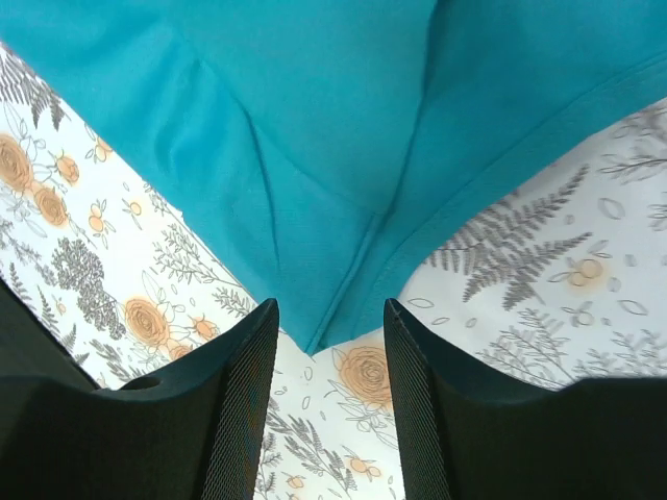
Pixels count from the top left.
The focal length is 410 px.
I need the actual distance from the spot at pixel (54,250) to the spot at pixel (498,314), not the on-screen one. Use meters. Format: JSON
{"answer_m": 0.311}
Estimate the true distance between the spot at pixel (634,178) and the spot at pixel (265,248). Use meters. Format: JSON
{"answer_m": 0.166}
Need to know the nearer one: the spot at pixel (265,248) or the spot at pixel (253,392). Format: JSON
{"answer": "spot at pixel (253,392)"}
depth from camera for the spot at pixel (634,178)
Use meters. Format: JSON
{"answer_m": 0.155}
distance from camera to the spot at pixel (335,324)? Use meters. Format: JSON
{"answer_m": 0.220}
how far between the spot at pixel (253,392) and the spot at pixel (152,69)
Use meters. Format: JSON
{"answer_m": 0.177}
